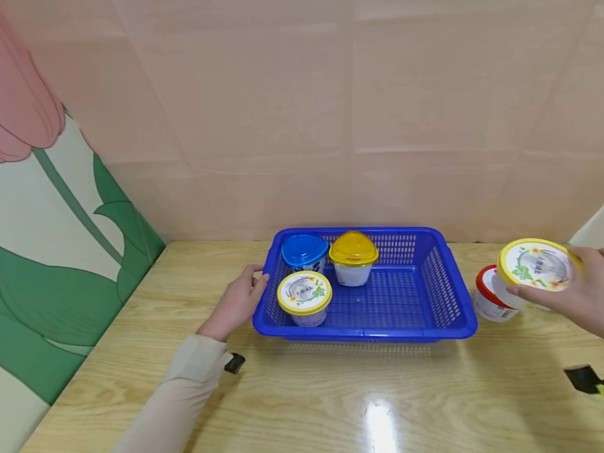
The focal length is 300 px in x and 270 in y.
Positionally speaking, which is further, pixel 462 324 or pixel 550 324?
pixel 550 324

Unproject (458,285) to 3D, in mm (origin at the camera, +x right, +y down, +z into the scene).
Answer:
(264, 111, 489)

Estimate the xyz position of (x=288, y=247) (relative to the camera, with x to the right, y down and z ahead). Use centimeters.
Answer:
(-2.6, 4.7, 59.9)

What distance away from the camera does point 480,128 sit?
49.7 cm

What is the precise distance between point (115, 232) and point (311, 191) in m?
0.416

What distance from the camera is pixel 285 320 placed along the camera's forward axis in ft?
1.861

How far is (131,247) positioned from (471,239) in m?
0.795

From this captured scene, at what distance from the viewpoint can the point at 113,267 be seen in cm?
63.8

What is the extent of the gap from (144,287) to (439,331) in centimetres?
61.7

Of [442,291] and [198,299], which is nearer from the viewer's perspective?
[442,291]

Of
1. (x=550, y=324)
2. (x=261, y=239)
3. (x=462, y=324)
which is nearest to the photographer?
(x=462, y=324)

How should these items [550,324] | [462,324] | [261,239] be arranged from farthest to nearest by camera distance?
[261,239] → [550,324] → [462,324]

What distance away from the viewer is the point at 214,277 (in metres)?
0.707

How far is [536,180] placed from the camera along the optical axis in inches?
22.31

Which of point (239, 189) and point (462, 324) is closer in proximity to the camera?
point (462, 324)

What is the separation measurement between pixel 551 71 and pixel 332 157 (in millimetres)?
363

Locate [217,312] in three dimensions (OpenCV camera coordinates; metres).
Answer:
(-0.127, 0.144, 0.459)

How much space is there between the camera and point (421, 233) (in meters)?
0.611

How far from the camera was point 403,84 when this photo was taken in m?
0.454

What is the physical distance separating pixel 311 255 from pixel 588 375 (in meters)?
0.425

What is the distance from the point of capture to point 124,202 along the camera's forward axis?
2.217 ft

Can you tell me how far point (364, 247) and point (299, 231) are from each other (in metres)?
0.140

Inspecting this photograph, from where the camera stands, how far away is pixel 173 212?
29.02 inches
